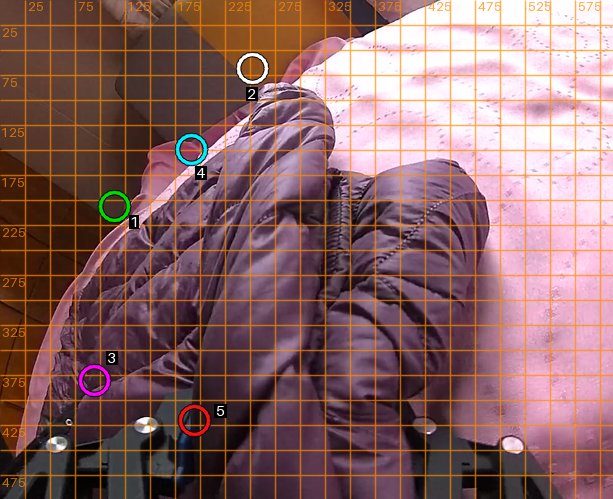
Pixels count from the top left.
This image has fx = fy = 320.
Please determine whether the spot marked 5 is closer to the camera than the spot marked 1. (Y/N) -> Y
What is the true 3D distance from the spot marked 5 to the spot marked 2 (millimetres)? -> approx. 1061 millimeters
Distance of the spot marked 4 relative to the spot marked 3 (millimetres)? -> approx. 957 millimeters
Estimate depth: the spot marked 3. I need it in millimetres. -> approx. 194 millimeters
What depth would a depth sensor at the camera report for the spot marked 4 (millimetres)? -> approx. 1006 millimeters
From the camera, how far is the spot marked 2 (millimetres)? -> approx. 906 millimeters
